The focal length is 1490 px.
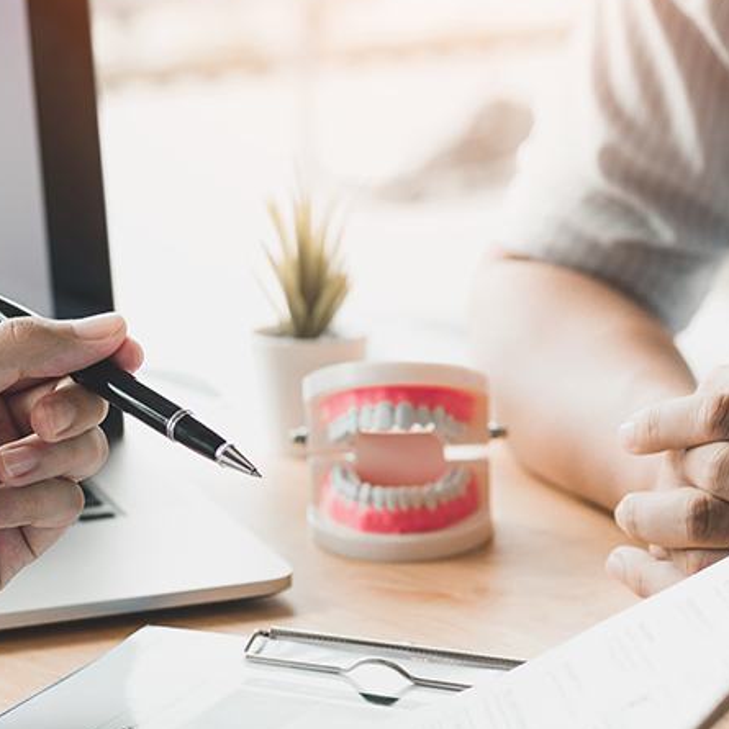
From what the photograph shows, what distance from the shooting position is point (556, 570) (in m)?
0.91

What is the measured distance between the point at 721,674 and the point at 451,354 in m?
0.95

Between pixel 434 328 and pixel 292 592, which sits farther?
pixel 434 328

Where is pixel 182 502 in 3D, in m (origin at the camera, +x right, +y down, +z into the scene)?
(-0.12, 0.09, 0.98)

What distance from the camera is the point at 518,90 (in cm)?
353

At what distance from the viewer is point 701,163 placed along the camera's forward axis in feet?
4.19

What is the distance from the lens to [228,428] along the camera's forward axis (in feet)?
4.00

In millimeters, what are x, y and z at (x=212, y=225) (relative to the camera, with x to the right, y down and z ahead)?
(-280, -256, 2740)

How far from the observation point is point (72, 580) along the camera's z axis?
0.85 metres

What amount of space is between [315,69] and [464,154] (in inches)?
17.8

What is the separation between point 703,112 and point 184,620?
2.26 ft

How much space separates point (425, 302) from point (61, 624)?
223 cm

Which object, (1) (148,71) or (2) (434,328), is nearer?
(2) (434,328)

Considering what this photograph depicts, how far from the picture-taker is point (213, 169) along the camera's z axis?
3018 millimetres

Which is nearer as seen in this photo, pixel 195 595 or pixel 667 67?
pixel 195 595

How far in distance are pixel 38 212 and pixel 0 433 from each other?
342mm

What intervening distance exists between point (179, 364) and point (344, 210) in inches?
12.5

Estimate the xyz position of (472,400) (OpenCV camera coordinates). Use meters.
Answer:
(0.07, 0.02, 0.96)

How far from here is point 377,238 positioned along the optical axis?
3.40m

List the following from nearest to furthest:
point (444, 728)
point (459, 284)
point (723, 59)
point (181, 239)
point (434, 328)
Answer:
1. point (444, 728)
2. point (723, 59)
3. point (434, 328)
4. point (181, 239)
5. point (459, 284)

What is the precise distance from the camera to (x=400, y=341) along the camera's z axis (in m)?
1.48

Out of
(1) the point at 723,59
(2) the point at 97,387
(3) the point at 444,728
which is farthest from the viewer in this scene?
(1) the point at 723,59

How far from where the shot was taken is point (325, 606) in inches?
33.8
